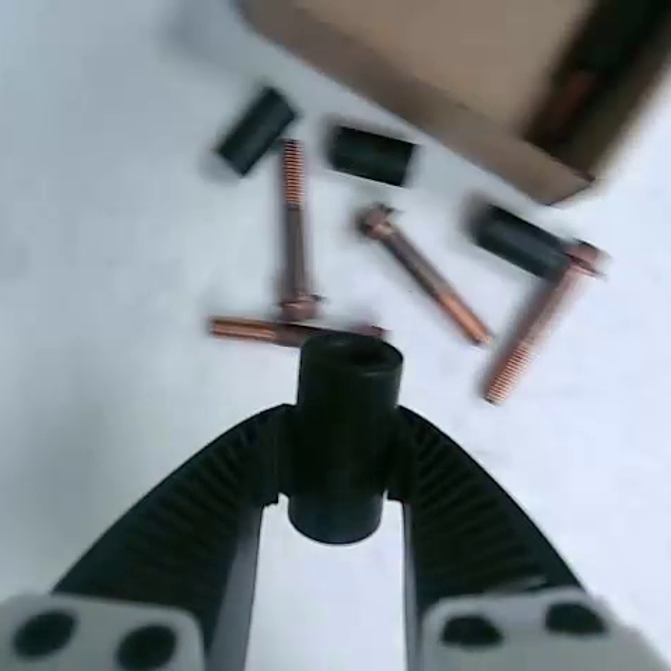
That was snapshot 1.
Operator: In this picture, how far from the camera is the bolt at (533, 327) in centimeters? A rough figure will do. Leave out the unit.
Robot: 25
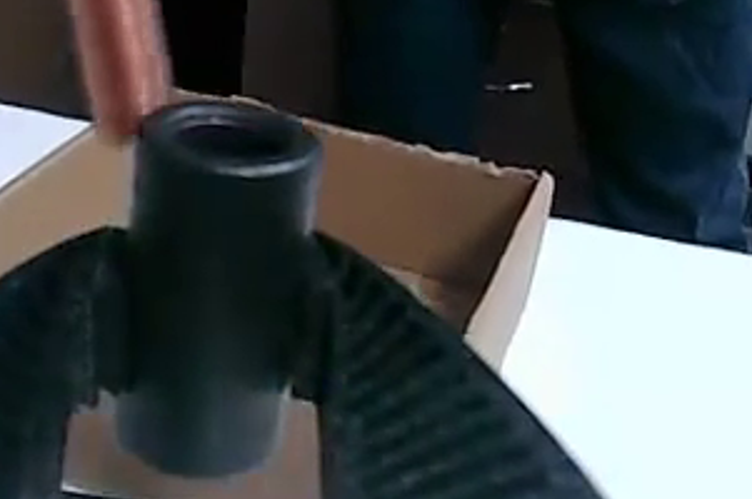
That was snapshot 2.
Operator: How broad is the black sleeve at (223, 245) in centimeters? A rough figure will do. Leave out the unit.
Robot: 2
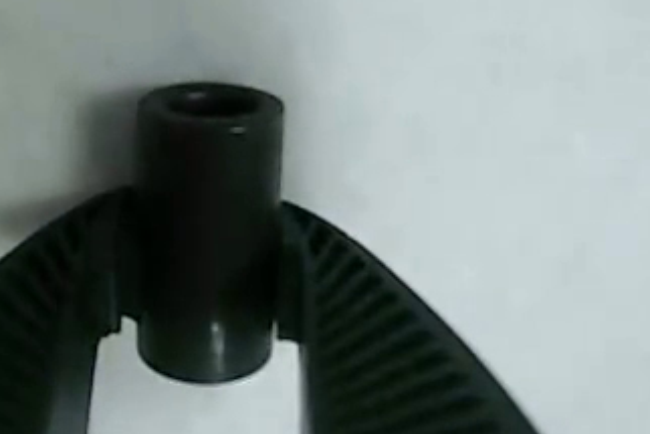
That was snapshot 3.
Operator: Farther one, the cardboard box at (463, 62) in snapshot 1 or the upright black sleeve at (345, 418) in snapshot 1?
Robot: cardboard box
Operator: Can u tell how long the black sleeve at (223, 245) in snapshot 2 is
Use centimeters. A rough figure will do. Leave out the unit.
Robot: 4
